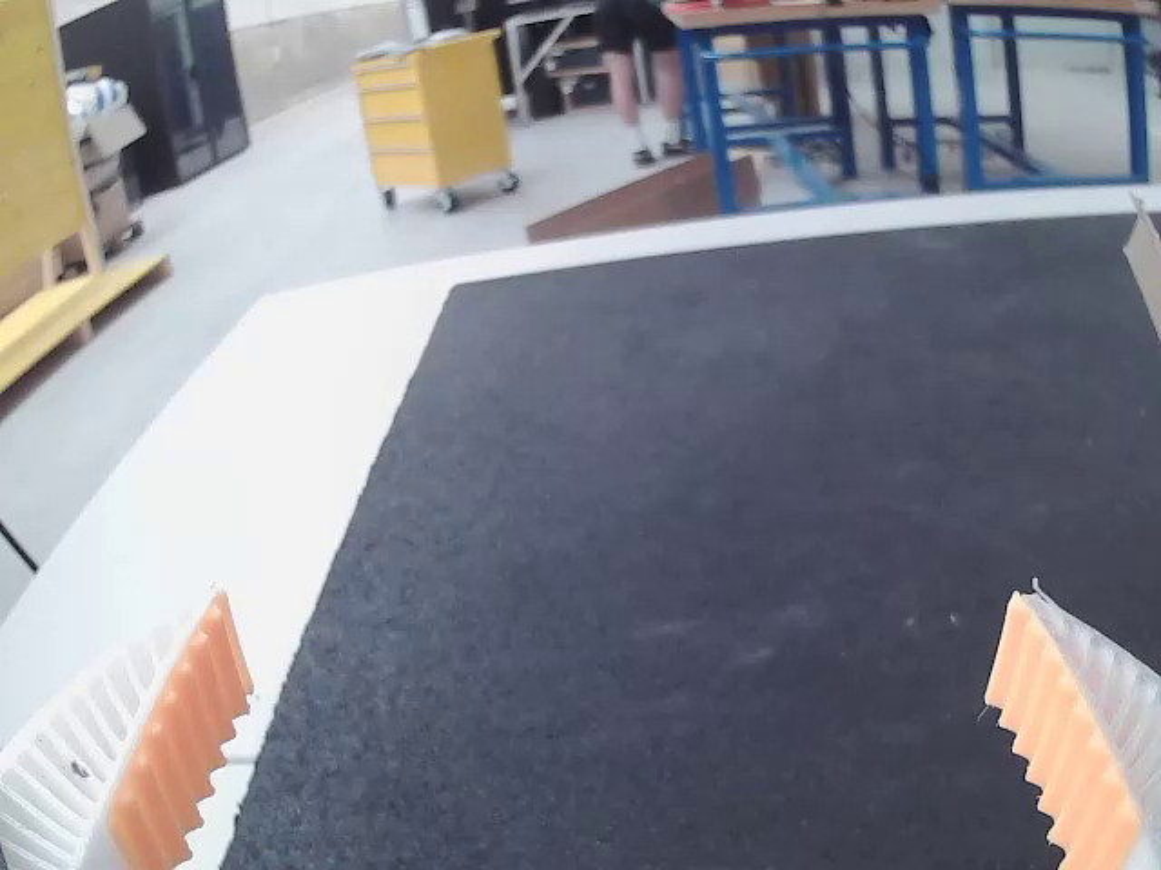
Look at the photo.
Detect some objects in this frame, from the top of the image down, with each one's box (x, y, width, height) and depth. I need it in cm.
black cabinet: [60, 0, 189, 194]; 616.1 cm
yellow tool cabinet: [354, 29, 165, 183]; 472.2 cm
cardboard box: [80, 105, 65, 87]; 553.8 cm
cardboard box: [526, 154, 234, 89]; 331.0 cm
black mat: [227, 218, 934, 652]; 49.1 cm
yellow wooden shelf: [0, 257, 169, 135]; 387.2 cm
cardboard box: [0, 257, 42, 60]; 447.0 cm

